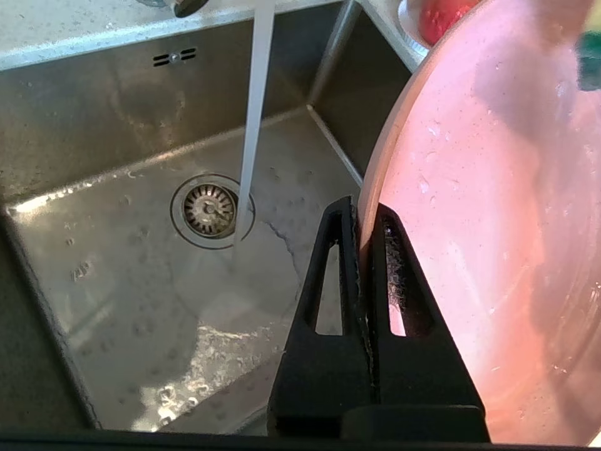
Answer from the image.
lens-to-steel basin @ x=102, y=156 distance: 51 centimeters
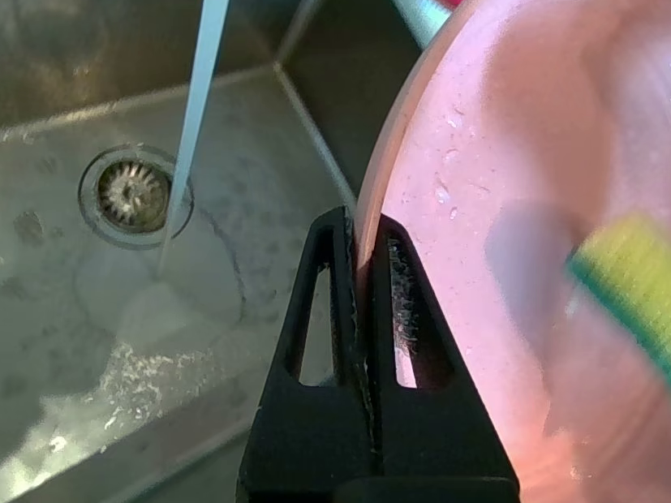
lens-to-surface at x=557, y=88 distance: 19 centimeters
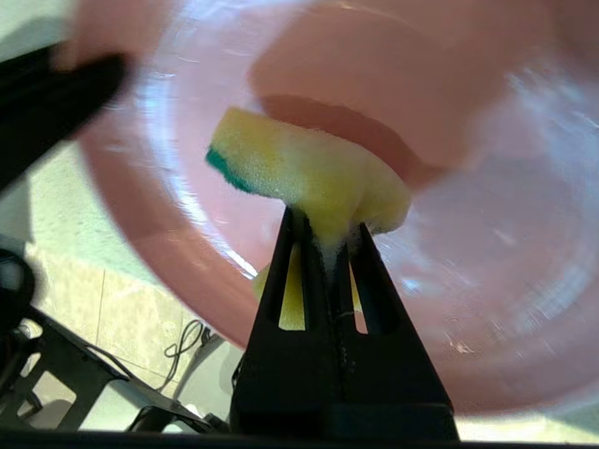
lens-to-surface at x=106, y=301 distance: 156 centimeters
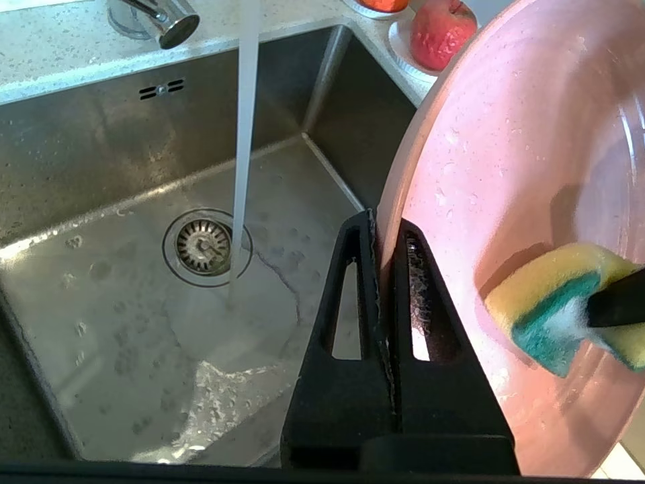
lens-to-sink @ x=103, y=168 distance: 51 centimeters
